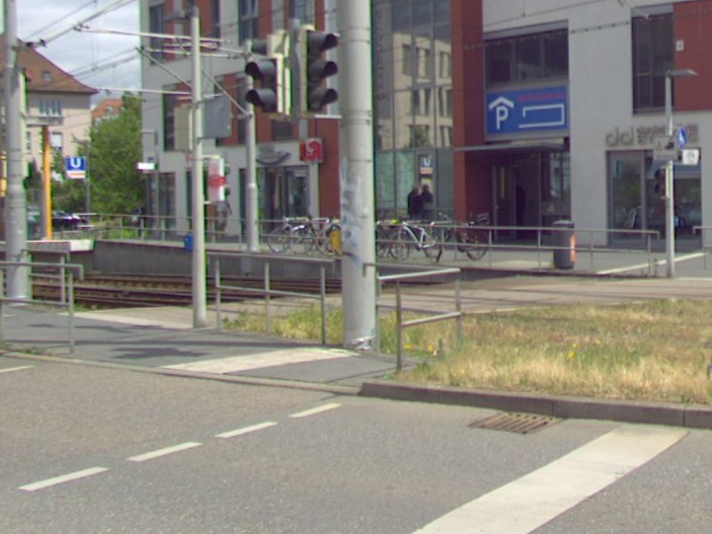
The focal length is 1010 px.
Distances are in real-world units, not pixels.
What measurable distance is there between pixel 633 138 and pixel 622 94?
1258 millimetres

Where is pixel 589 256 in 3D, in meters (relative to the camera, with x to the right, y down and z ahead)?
(6.08, -0.22, 25.77)

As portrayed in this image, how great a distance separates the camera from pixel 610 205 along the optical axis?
28117 millimetres

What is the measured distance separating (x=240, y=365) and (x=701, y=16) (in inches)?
782

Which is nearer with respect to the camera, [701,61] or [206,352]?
[206,352]

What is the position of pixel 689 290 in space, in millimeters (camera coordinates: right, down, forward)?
(5872, 429, 17223)

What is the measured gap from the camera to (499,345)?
10081 millimetres

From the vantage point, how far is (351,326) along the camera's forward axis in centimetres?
1090

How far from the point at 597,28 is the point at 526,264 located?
8.13 m

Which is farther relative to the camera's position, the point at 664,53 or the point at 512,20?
the point at 512,20

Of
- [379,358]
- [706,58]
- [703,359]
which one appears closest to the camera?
[703,359]

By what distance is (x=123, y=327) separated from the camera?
1448 centimetres

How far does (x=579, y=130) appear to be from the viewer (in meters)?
28.5

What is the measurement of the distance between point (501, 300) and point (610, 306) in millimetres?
2902

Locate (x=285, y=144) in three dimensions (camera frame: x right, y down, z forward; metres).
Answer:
(-2.61, -4.68, 40.46)

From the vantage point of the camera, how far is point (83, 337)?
526 inches

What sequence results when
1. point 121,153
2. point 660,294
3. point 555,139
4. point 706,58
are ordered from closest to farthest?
point 660,294 < point 706,58 < point 555,139 < point 121,153

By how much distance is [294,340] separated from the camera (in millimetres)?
11930

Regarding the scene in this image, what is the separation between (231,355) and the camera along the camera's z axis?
10837mm

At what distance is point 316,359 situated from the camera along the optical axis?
1029 centimetres

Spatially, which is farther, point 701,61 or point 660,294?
point 701,61

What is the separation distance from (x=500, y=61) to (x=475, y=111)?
71.4 inches

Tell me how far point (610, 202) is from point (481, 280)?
7.24 m
